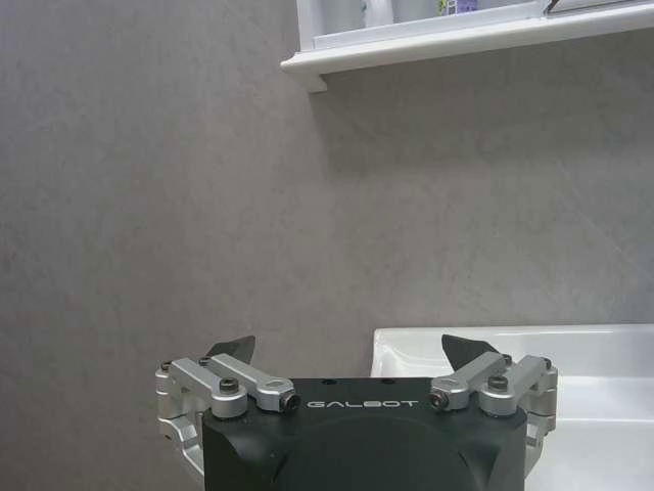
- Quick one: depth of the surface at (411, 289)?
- 61.7 centimeters
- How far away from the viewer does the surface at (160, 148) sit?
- 66.0 centimeters
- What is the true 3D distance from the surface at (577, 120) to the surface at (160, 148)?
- 62.1 centimeters
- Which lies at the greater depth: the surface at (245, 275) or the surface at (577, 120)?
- the surface at (245, 275)
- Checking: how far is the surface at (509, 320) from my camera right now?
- 59.6 centimeters
